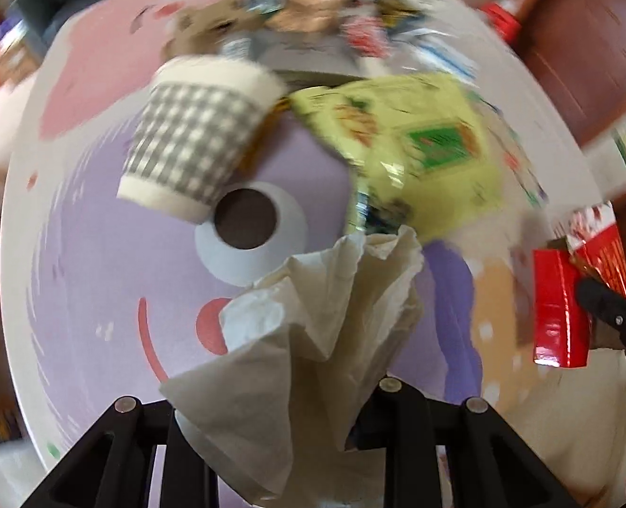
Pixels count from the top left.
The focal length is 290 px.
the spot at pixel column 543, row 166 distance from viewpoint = 204 millimetres
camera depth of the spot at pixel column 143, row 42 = 197 millimetres
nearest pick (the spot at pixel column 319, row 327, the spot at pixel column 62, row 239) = the spot at pixel column 319, row 327
